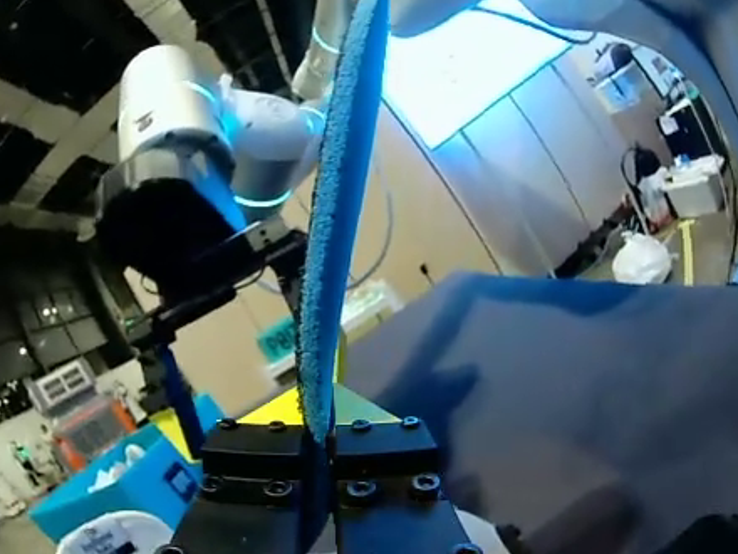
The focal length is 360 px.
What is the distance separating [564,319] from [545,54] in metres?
1.661

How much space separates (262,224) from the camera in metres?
0.199

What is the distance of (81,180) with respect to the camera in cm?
515.7

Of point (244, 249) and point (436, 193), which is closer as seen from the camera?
point (244, 249)

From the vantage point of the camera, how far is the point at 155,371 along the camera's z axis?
18.2 cm

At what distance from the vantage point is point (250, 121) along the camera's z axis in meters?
0.308

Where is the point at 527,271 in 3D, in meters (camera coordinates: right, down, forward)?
(1.041, -0.023, 2.163)

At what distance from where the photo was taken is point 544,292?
50.0cm

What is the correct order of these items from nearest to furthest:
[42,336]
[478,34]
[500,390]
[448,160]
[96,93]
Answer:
[500,390] < [478,34] < [448,160] < [96,93] < [42,336]

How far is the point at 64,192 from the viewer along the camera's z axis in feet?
16.434

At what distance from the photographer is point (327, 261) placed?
6.9cm

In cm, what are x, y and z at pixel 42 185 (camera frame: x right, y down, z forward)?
(-601.0, -160.8, 434.2)

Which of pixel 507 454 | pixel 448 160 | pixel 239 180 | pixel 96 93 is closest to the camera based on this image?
pixel 507 454

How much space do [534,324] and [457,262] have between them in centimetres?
171.3

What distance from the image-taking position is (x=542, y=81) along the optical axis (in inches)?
82.22

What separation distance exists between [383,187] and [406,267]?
496 mm

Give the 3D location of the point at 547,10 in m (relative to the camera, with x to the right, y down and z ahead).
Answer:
(0.299, -0.398, 0.385)

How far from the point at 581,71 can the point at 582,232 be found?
4.226 ft

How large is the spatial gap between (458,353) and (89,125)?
6644mm

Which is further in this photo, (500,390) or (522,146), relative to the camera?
(522,146)

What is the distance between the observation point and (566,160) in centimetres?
216.1

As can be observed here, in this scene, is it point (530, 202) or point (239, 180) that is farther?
point (530, 202)

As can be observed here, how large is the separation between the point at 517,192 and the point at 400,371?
195.9 cm
